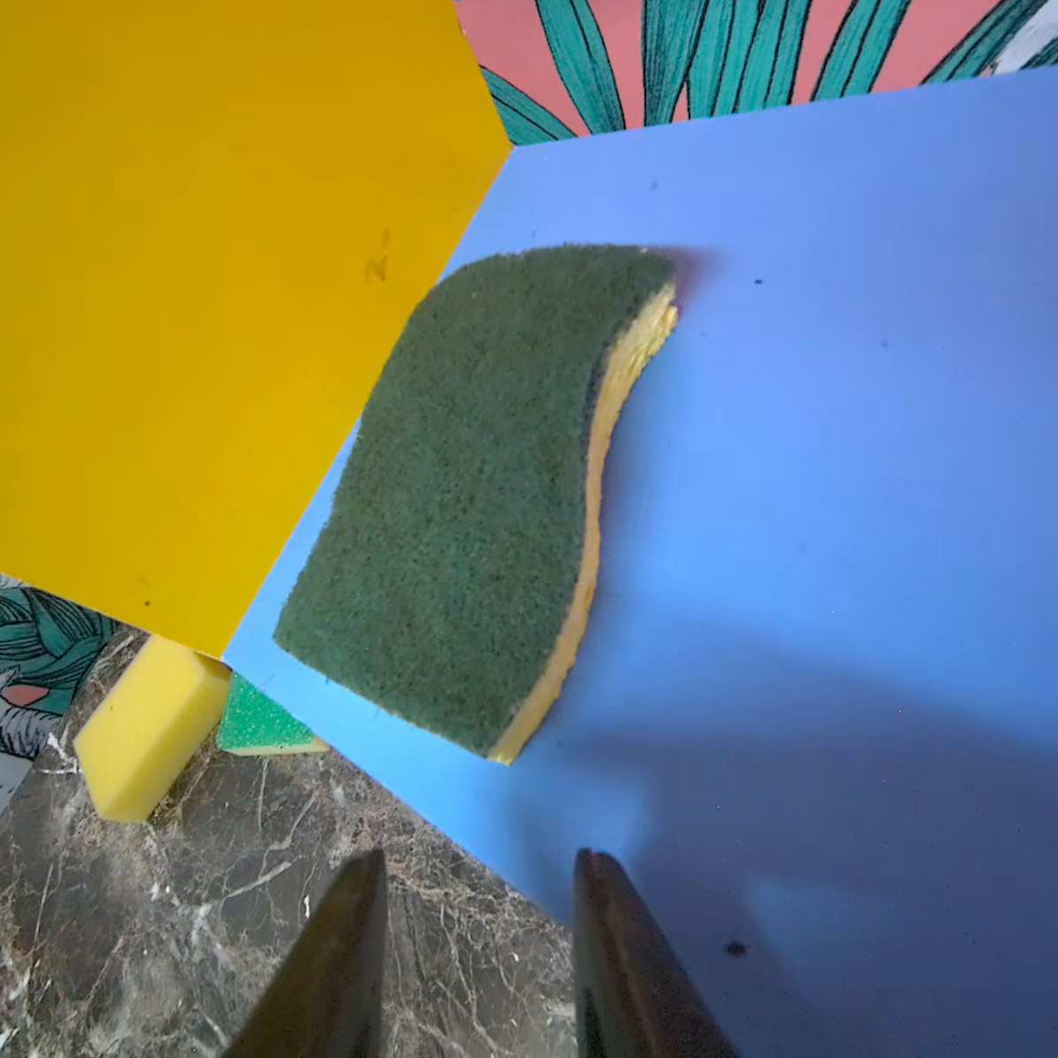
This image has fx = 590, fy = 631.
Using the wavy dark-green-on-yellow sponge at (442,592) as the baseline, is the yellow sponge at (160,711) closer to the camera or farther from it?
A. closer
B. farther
B.
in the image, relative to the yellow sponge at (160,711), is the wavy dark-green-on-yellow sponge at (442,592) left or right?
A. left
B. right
B.
